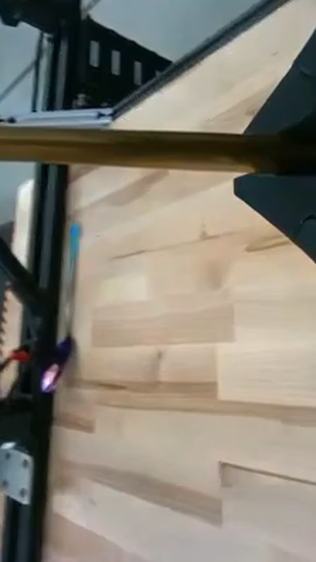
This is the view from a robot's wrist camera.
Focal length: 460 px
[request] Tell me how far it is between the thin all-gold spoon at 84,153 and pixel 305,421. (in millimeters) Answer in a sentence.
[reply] It comes to 281 millimetres.
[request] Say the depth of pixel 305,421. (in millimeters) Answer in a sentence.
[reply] The camera is 313 millimetres from pixel 305,421.
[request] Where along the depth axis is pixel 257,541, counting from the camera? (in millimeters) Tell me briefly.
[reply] 337 millimetres or so.
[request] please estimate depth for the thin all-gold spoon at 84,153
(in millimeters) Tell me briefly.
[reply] Around 81 millimetres.
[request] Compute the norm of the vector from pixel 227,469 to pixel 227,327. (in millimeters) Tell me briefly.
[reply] Somewhere around 102 millimetres.
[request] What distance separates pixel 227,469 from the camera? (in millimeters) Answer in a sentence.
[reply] I'd say 363 millimetres.
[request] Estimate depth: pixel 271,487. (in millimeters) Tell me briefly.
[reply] Close to 331 millimetres.
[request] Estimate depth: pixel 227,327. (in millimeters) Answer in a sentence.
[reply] It's about 376 millimetres away.
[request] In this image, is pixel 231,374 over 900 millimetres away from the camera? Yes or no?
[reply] no
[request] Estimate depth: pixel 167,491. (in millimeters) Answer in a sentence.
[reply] It's 412 millimetres away.
